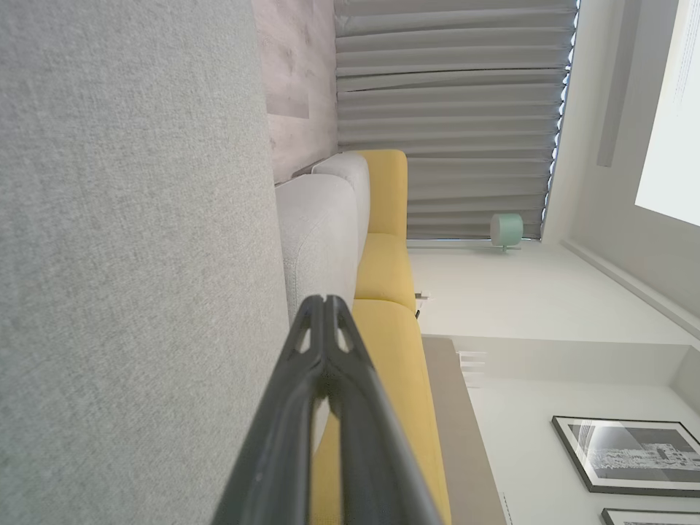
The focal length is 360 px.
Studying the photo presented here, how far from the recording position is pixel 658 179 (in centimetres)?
261.6

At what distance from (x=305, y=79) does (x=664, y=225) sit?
2.585 m

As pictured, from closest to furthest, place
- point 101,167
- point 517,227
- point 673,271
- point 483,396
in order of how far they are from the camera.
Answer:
point 101,167
point 483,396
point 673,271
point 517,227

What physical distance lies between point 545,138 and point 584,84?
50.5 cm

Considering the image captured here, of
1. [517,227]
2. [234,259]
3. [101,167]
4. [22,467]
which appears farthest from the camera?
[517,227]

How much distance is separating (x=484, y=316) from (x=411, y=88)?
227.0cm

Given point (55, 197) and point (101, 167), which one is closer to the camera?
point (55, 197)

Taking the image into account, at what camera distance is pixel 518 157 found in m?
3.512

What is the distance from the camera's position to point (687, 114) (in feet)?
7.882

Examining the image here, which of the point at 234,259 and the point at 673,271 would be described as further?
the point at 673,271

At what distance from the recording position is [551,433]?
1720 mm

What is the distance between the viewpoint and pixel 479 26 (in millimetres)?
3186

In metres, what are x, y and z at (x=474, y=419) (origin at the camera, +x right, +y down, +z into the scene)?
(0.499, 0.634, 1.435)

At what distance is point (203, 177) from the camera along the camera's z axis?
224 millimetres

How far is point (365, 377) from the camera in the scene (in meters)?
0.074

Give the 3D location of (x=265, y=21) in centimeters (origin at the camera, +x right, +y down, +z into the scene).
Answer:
(-33.7, -95.9, 140.6)

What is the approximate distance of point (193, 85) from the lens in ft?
0.713

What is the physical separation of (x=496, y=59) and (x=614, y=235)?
5.916 ft

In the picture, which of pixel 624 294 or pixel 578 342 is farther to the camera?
pixel 624 294

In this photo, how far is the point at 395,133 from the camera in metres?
3.526

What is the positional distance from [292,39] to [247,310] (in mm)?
1969

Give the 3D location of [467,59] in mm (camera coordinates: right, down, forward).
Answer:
(1040, -1804, 3278)

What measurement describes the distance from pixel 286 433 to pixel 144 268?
141mm
